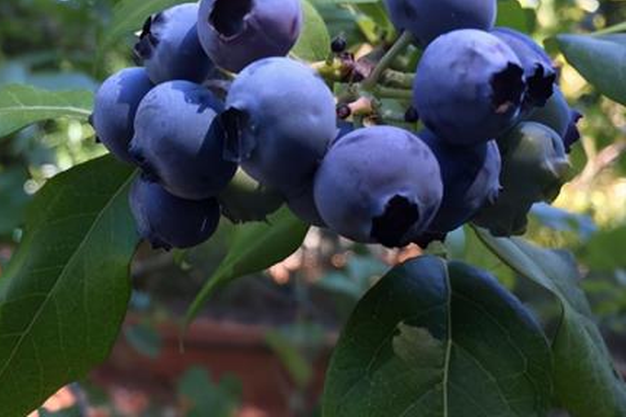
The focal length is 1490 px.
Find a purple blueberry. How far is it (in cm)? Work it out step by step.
Pixel: (279, 122)
Edges: (276, 58), (282, 192)
Span in the image = sqrt((282 - 276)**2 + (192 - 58)**2) = 134 px
Physical span ~ 1.5 cm
Depth = focal length * physical span / span in the image = 1490 * 1.5 / 134 = 16.7 cm
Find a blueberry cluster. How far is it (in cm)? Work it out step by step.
Pixel: (297, 130)
Edges: (92, 121), (571, 112)
Span in the image = sqrt((571 - 92)**2 + (121 - 112)**2) = 479 px
Physical span ~ 5.6 cm
Depth = focal length * physical span / span in the image = 1490 * 5.6 / 479 = 17.4 cm
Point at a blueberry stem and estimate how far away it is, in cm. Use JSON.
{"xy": [388, 58], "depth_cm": 18.6}
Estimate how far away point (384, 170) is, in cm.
16.4
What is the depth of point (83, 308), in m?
0.202
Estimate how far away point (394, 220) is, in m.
0.165
